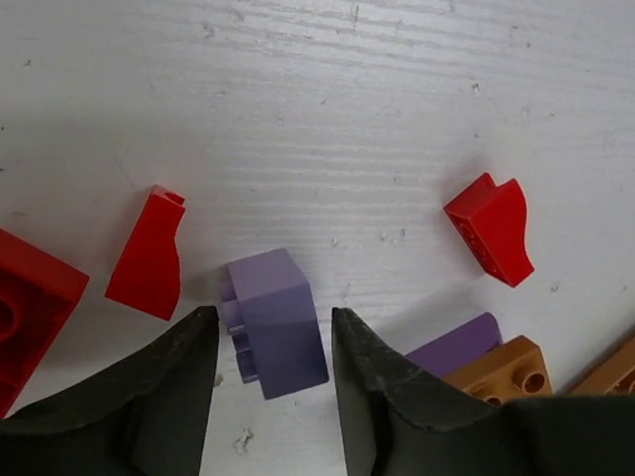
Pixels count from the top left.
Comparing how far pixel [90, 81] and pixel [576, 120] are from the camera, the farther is pixel [576, 120].
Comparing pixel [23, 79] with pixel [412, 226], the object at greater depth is pixel [412, 226].
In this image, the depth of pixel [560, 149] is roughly 17 centimeters.
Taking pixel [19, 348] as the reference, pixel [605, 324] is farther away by 8 centimeters.
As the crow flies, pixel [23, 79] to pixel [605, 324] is 22 centimeters.
